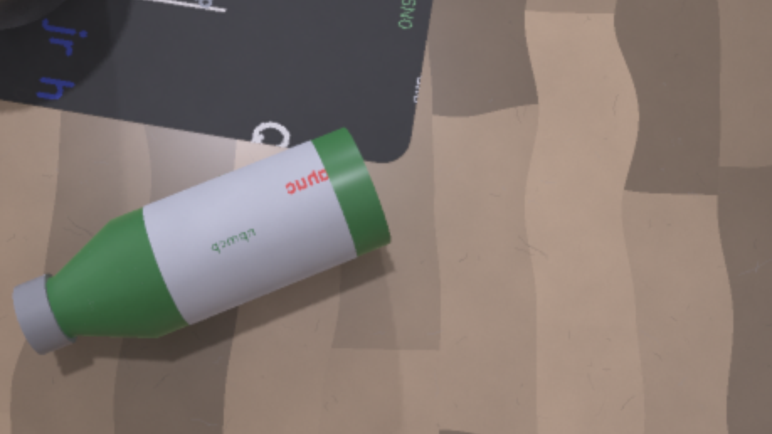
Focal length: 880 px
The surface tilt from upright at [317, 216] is 74°.
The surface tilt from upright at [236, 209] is 74°.
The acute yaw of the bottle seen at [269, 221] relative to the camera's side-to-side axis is 23°.
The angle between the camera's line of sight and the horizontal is 82°.
